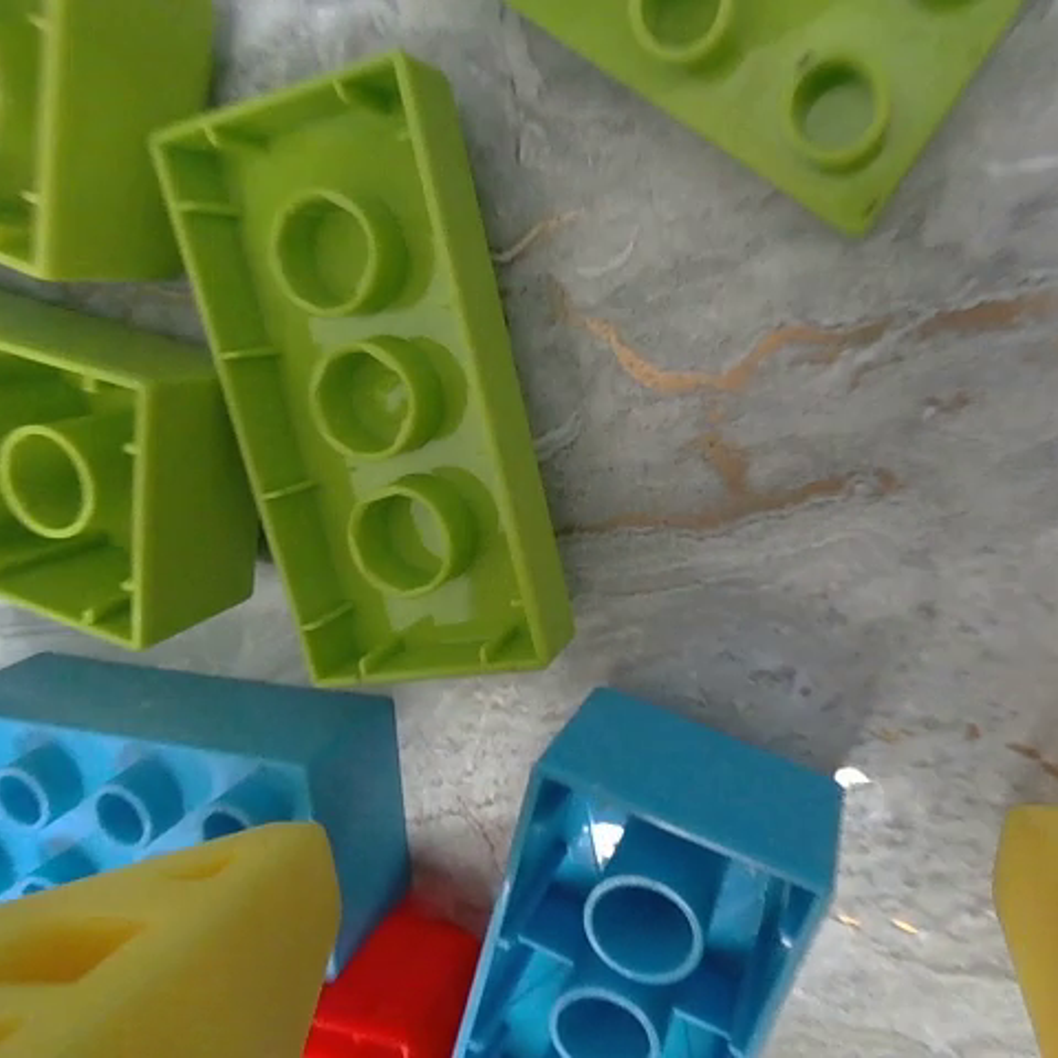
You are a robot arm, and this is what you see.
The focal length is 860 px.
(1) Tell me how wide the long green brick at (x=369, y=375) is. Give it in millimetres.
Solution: 33 mm
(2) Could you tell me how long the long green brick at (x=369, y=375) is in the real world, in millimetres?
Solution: 64 mm
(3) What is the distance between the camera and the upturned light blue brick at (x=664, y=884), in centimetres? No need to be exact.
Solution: 9 cm
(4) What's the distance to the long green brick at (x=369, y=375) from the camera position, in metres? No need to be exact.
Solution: 0.10 m
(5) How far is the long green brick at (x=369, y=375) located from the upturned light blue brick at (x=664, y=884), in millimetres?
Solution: 64 mm
